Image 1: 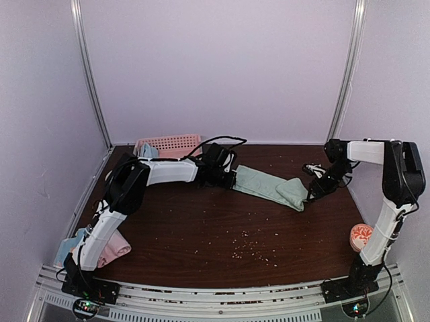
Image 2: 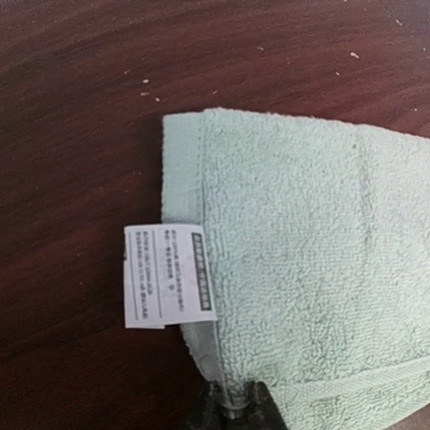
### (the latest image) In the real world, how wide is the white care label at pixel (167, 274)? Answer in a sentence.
Width-wise, the white care label at pixel (167, 274) comes in at 2.8 cm.

